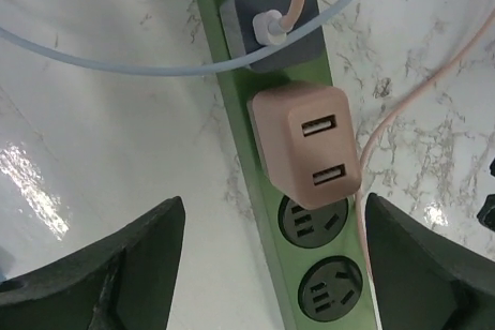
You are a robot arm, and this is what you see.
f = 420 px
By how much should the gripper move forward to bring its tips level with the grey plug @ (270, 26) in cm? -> 3.2
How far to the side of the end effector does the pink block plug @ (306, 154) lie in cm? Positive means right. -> +1.1
